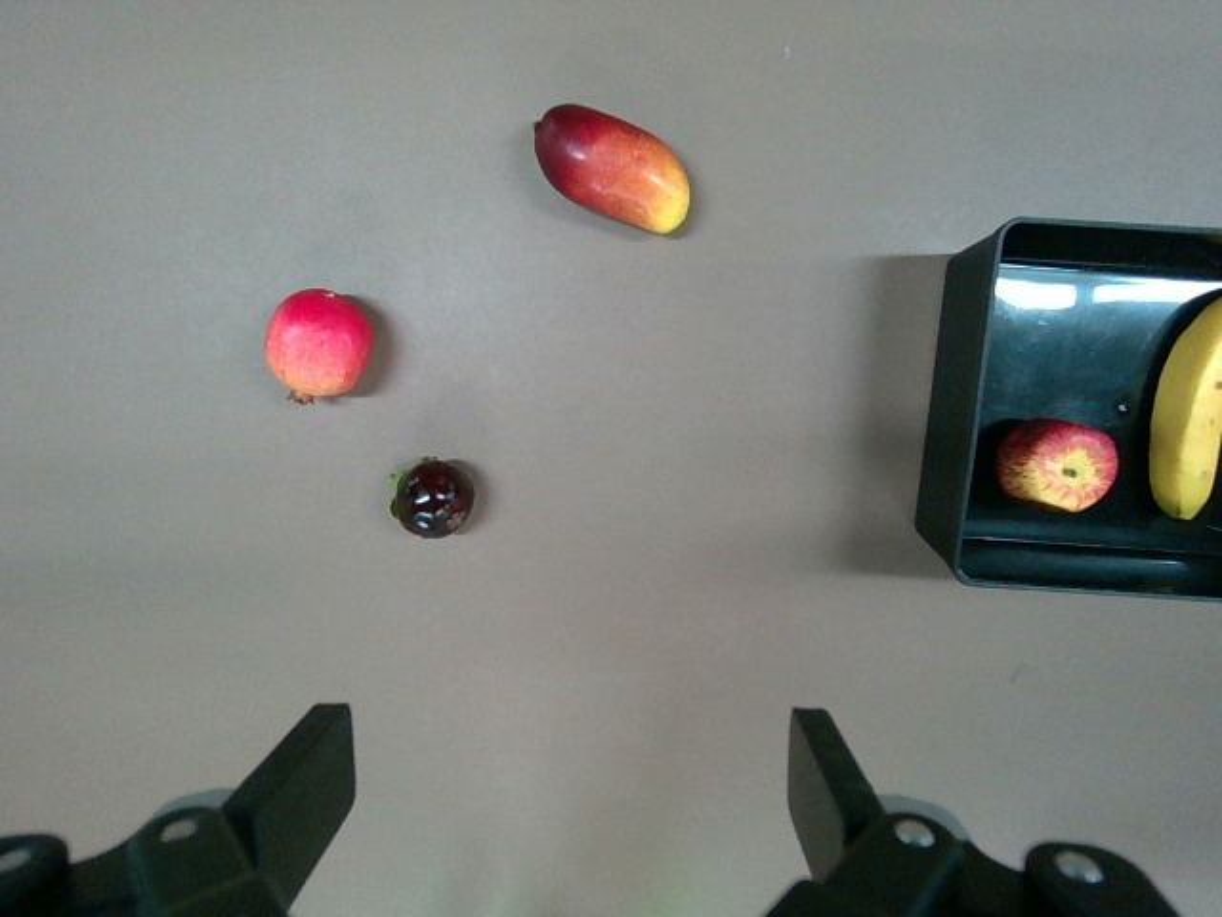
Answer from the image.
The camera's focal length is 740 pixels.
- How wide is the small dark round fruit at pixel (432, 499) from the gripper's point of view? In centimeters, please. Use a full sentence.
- The physical width of the small dark round fruit at pixel (432, 499) comes out to 5.9 cm.
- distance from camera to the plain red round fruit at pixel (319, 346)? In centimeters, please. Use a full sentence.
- The estimated depth of the plain red round fruit at pixel (319, 346) from the camera is 52.8 cm.
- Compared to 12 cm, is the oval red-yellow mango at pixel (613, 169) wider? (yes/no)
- no
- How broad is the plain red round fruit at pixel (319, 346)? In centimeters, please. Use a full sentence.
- From the image, the width of the plain red round fruit at pixel (319, 346) is estimated at 7.5 cm.
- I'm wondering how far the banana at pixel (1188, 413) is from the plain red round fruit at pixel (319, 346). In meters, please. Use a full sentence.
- The actual distance between the plain red round fruit at pixel (319, 346) and the banana at pixel (1188, 413) is close to 0.636 m.
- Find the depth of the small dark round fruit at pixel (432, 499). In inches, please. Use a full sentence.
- The distance from the camera to the small dark round fruit at pixel (432, 499) is 21.9 in.
